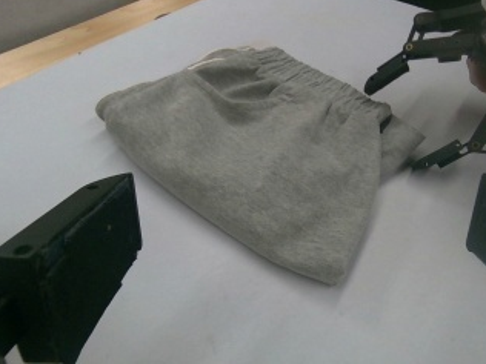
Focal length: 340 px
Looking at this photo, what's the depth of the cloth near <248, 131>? 26.7 cm.
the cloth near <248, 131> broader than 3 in yep
